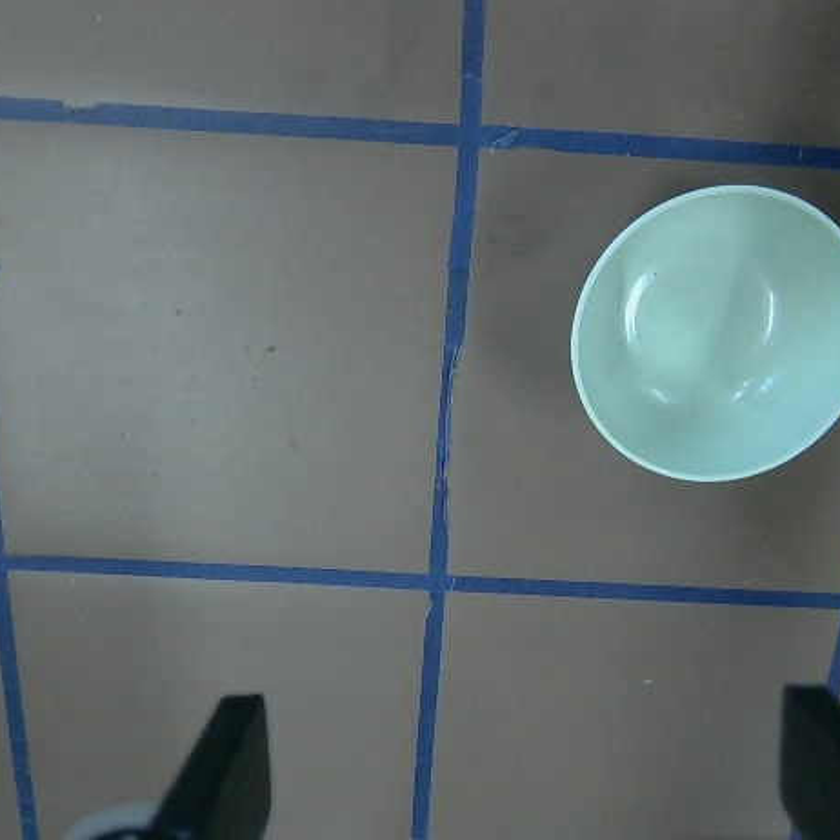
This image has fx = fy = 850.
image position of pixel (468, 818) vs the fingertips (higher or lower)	Lower.
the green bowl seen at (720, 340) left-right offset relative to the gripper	Right by 12.2cm.
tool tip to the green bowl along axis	28.0cm.
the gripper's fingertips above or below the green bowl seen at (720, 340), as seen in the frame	Below.
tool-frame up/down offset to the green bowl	Up by 5.9cm.
